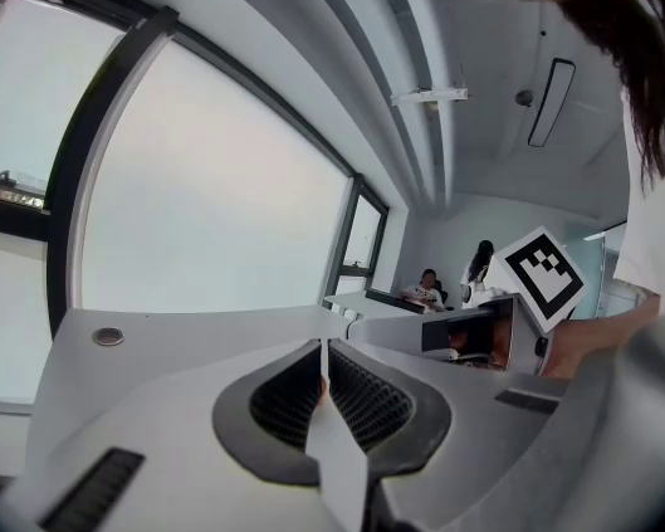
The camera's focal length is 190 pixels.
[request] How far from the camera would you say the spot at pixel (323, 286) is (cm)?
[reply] 163.4 centimeters.
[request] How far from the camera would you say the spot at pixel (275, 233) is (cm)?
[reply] 111.3 centimeters.
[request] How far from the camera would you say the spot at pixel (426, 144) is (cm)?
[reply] 116.5 centimeters.
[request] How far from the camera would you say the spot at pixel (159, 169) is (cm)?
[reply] 52.2 centimeters.
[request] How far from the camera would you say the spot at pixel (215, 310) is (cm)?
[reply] 90.5 centimeters.
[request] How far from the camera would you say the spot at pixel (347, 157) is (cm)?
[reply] 134.6 centimeters.
